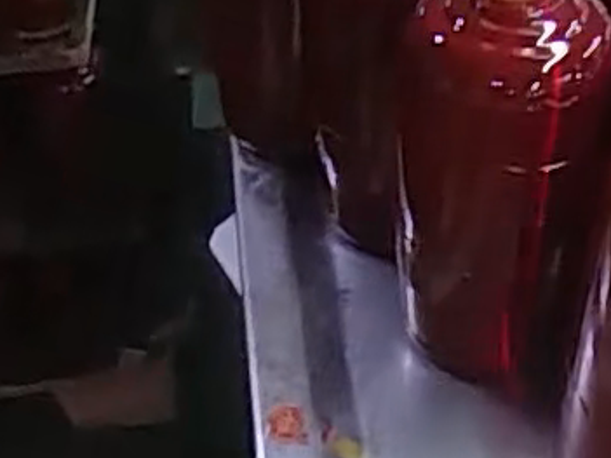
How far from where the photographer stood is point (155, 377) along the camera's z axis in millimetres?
1269

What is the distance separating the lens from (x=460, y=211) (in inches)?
17.39

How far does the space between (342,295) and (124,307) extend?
29.89 inches

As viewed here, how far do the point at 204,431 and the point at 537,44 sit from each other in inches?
38.02

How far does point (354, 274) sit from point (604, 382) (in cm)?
16.3

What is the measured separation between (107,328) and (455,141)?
893 mm

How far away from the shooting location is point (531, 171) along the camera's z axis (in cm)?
39.4

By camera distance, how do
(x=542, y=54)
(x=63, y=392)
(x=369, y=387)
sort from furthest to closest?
(x=63, y=392) > (x=369, y=387) > (x=542, y=54)

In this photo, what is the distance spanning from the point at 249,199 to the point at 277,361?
0.373 feet

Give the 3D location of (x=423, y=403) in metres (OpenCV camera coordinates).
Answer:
(0.052, 0.076, 0.470)

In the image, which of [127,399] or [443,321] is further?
[127,399]

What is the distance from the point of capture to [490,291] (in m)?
0.46

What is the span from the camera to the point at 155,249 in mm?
1267

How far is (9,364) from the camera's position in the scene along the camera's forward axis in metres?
1.25

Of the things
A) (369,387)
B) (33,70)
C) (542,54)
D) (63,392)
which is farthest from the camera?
(63,392)

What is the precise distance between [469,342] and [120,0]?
1286 millimetres

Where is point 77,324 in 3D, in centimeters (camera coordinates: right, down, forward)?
(-24.7, 10.5, 123.5)

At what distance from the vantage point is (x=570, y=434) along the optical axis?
413mm

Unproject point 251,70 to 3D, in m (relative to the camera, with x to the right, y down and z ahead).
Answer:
(-0.080, -0.239, 1.646)

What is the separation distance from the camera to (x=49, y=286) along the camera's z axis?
1.21 metres

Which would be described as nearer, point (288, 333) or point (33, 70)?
point (288, 333)

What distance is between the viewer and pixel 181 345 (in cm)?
126.7
